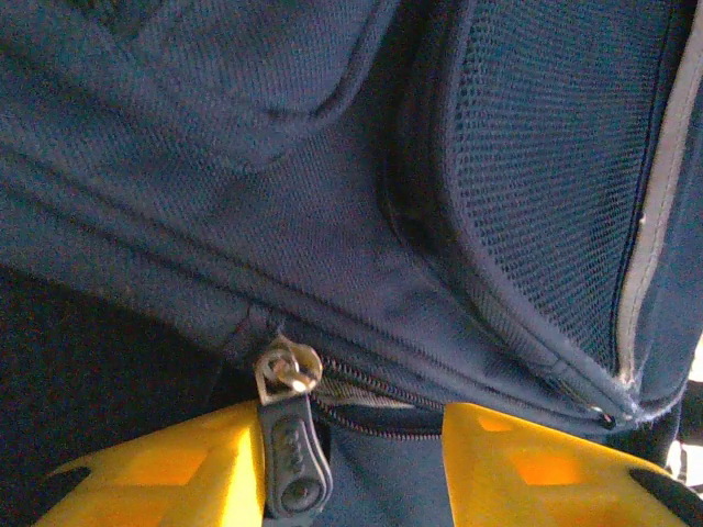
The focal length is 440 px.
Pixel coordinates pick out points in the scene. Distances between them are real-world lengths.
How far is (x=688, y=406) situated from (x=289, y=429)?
465 millimetres

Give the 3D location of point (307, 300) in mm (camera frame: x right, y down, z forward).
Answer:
(-8, 7, 83)

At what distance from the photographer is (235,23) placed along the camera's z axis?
66 millimetres

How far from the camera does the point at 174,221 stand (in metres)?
0.071

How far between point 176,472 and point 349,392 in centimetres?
3.7

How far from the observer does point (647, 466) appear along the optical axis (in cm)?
6.6

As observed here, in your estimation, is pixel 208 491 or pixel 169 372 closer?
pixel 208 491

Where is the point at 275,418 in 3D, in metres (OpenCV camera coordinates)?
(-0.014, 0.028, 0.079)

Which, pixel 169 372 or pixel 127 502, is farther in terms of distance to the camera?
pixel 169 372

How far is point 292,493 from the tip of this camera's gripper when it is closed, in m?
0.020

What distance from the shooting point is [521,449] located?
71 mm

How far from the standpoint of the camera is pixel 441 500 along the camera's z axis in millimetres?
126

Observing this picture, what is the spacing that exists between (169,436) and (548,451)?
2.51 inches

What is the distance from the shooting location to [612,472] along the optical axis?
6.3cm

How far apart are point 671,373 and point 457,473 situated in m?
0.125

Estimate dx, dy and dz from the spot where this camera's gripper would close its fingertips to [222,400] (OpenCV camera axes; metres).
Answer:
(-0.029, -0.005, 0.000)

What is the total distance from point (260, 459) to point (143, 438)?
0.068 ft

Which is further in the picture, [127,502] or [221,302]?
[221,302]

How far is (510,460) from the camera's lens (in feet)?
0.226

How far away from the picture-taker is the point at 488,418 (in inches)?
3.21

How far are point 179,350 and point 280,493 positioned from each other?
0.114 feet

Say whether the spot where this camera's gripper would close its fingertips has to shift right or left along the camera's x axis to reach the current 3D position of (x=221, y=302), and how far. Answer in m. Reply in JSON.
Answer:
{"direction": "left", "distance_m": 0.024}

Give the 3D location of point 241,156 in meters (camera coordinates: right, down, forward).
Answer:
(-0.018, -0.019, 0.073)

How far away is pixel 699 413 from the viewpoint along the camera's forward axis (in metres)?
0.390
